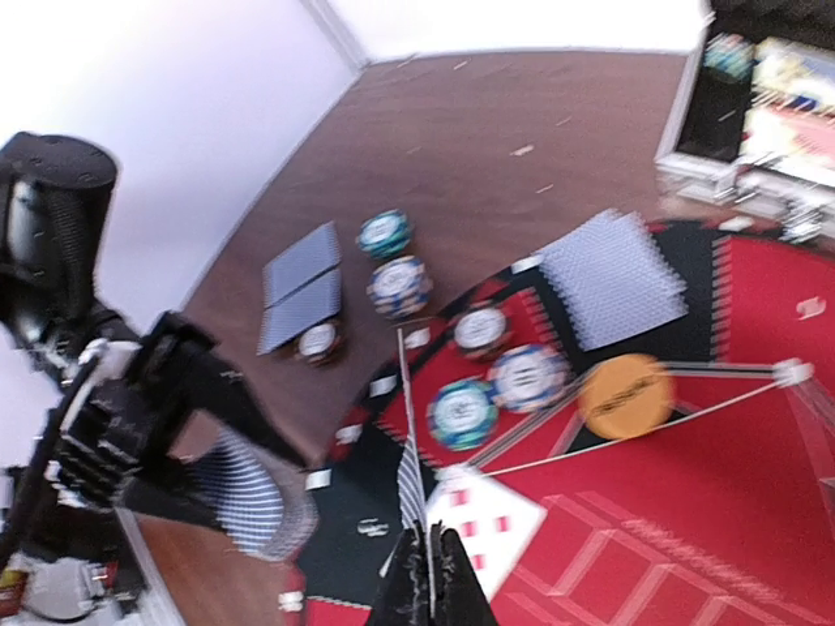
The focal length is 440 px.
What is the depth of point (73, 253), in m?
0.163
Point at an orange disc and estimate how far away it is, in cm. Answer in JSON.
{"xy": [628, 394], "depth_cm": 22.4}
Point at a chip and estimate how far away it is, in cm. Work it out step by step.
Location: (462, 414)
Opposite edges: (451, 383), (473, 448)
Size in pixels = sqrt((473 - 451)**2 + (448 - 383)**2) = 69 px
Real size ~ 4.3 cm
Depth = focal length * real size / size in pixels = 440 * 4.3 / 69 = 27.4 cm
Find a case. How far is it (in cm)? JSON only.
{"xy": [709, 162], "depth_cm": 23.5}
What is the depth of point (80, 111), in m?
0.392
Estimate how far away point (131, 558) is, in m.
0.342
